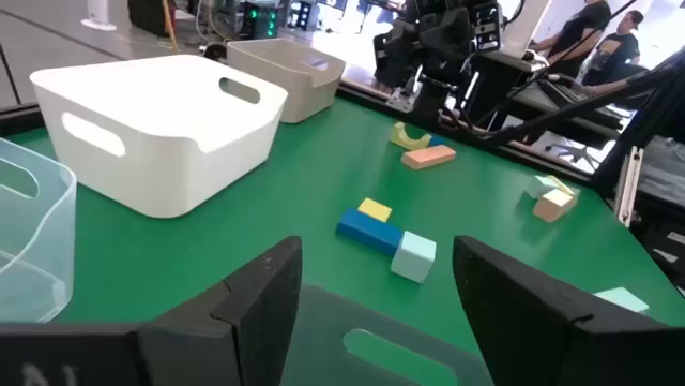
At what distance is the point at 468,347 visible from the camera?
260mm

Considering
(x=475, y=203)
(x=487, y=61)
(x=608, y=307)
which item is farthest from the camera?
(x=487, y=61)

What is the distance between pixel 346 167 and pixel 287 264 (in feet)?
1.23

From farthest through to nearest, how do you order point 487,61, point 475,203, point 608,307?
point 487,61, point 475,203, point 608,307

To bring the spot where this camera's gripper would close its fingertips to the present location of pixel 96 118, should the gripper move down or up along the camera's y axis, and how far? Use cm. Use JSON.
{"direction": "up", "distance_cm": 7.3}

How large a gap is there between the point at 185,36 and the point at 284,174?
3.91 meters

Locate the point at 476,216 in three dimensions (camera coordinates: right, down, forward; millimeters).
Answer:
(169, 25, 445)

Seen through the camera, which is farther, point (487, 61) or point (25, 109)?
point (487, 61)

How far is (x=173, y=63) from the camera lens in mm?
377

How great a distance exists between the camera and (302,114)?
0.53 metres

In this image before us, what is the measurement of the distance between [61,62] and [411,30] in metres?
2.99

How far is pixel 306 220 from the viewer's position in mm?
338

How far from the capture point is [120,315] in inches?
8.20

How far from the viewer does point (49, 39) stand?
8.994 feet

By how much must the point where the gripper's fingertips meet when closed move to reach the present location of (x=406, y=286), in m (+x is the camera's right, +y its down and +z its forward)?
(0.042, 0.059, 0.189)

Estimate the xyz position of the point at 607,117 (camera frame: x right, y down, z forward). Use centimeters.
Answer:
(68.8, -20.7, 90.0)

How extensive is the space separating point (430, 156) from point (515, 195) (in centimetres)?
14.6

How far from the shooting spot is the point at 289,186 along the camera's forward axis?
383 mm

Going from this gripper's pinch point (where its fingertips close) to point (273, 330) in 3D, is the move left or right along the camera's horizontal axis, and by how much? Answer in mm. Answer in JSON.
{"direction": "left", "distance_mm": 26}

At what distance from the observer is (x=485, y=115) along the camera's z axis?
3.429 ft

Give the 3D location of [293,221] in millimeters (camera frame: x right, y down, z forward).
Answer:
(-49, 24, 331)

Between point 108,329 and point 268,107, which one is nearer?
point 108,329

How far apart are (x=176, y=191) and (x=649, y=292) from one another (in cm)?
52.2

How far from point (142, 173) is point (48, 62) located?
3.03 m

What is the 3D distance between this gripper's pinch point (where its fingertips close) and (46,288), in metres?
0.18

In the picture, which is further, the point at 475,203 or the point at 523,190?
the point at 523,190

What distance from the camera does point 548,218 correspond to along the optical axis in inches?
19.25
